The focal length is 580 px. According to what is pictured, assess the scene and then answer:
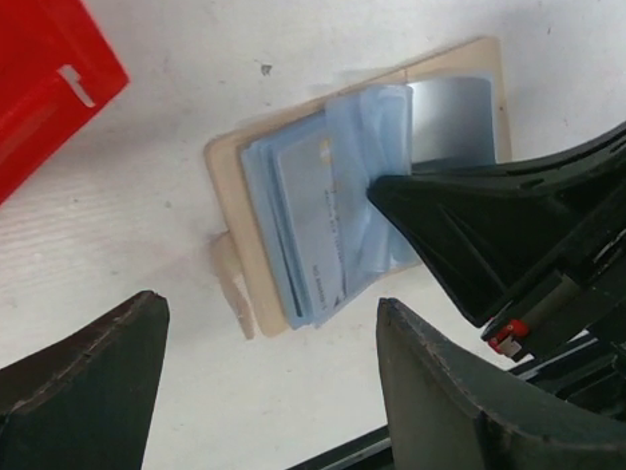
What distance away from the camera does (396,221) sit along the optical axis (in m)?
0.272

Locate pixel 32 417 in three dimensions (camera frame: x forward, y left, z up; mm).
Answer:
(74, 37, -24)

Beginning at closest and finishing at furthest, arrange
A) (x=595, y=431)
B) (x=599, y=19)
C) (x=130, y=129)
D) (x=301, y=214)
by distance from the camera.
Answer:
(x=595, y=431), (x=130, y=129), (x=301, y=214), (x=599, y=19)

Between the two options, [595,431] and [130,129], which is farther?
[130,129]

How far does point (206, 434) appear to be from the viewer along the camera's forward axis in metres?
0.294

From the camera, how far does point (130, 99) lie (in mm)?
219

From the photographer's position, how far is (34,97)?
0.531ft

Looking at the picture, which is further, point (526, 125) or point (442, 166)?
point (526, 125)

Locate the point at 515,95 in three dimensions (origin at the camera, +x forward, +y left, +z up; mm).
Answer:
(318, -109, 75)

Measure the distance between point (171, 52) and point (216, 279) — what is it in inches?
3.97

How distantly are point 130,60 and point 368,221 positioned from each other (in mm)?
134

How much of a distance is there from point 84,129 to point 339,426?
222mm

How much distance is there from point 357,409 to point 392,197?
0.142 m

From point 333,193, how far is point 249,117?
0.179 feet

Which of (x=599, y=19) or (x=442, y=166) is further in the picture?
(x=599, y=19)

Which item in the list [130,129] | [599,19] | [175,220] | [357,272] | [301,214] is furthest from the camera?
[599,19]

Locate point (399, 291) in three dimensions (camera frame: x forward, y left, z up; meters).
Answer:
(0.327, -0.048, -0.032)

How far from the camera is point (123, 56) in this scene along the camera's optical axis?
8.37 inches

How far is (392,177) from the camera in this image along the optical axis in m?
0.273

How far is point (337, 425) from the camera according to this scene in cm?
33.9

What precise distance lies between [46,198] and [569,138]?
0.292m

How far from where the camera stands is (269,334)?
0.290 metres

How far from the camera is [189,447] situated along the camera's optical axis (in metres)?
0.291
